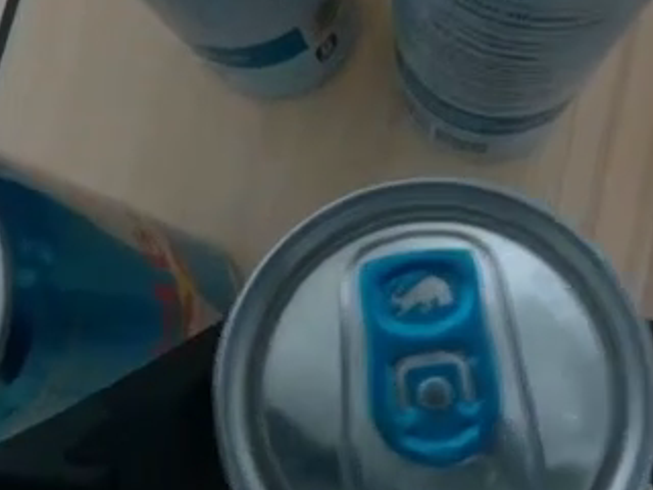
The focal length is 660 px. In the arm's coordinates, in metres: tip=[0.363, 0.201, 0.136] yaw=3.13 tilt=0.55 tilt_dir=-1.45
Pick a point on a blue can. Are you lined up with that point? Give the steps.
Blue can: at (435, 382)
Spot straight below the gripper: (457, 352)
Error right in the image ≈ -0.002 m
Error up in the image ≈ -0.004 m
Image right, in the arm's axes = (cos(yaw), sin(yaw)) = (cos(3.13), sin(3.13)) = (-1.000, 0.012)
Image up, in the arm's axes = (-sin(yaw), cos(yaw)) = (-0.012, -1.000)
Move = error right × image right + error up × image up = -0.002 × (-1.000, 0.012) + (-0.004) × (-0.012, -1.000) = (0.002, 0.004) m
Target = tip + move = (0.363, 0.201) + (0.002, 0.004) = (0.365, 0.205) m
Length of the move = √(0.002² + 0.004²) = 0.004 m
Lined up (within 0.02 m)? 0.004 < 0.02, so yes
